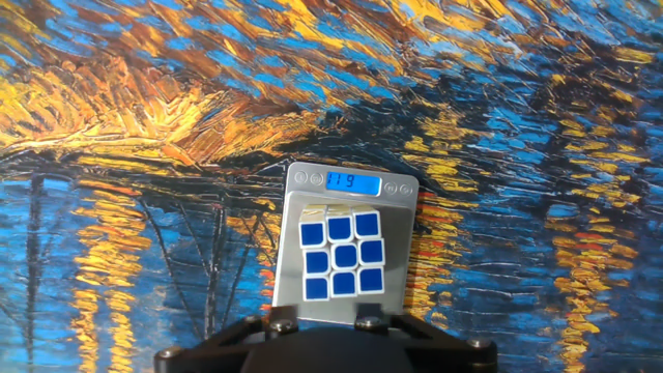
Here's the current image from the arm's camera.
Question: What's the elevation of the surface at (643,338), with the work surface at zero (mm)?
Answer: 0

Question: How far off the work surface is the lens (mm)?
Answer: 377

